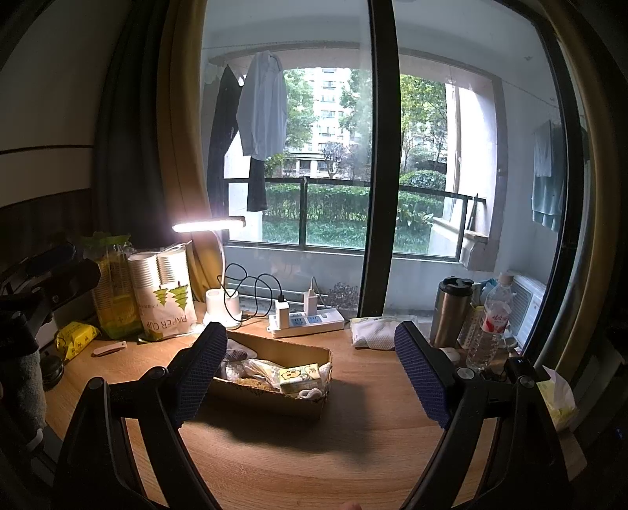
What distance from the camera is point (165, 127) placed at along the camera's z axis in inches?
18.20

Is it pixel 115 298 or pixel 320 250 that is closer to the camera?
pixel 115 298

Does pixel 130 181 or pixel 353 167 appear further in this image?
pixel 353 167

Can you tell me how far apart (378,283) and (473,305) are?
28.5 centimetres

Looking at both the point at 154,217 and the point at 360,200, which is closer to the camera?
the point at 154,217

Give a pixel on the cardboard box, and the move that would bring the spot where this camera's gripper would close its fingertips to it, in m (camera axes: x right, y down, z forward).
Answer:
(275,398), offset (-0.055, 0.182, 0.194)

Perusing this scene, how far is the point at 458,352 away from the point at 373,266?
335 millimetres

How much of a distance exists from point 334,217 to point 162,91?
0.620 metres

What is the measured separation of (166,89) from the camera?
41.9 centimetres

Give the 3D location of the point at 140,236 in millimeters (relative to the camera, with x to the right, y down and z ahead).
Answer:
(-468, -55, 547)

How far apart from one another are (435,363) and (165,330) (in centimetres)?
58.1

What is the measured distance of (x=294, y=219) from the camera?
0.753 m

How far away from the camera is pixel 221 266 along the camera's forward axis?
0.633m

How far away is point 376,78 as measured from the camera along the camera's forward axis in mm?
542

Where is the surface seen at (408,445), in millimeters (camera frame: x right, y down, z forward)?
(153, 296, 270)

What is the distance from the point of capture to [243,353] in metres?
0.400

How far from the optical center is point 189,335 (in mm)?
531

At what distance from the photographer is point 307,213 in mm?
739
